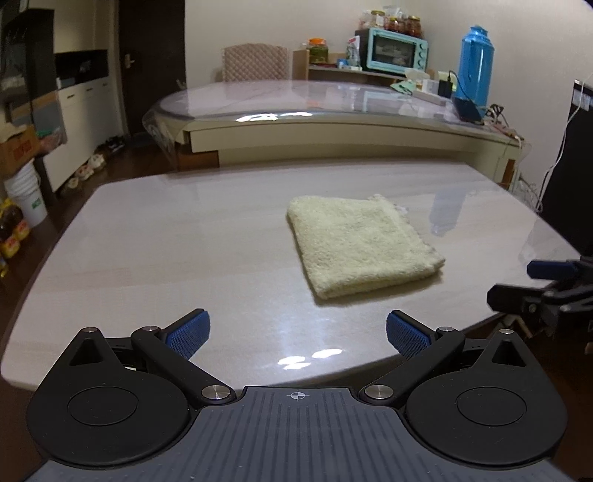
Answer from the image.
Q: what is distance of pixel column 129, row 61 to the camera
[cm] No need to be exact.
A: About 237cm
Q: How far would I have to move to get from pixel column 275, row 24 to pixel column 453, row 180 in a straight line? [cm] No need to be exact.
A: About 170cm
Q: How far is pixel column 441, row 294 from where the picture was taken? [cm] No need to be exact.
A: About 24cm
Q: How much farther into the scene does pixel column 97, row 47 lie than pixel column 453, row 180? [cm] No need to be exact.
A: About 136cm
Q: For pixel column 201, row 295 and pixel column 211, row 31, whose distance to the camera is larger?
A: Pixel column 211, row 31
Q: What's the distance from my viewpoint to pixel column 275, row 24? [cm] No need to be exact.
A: About 143cm
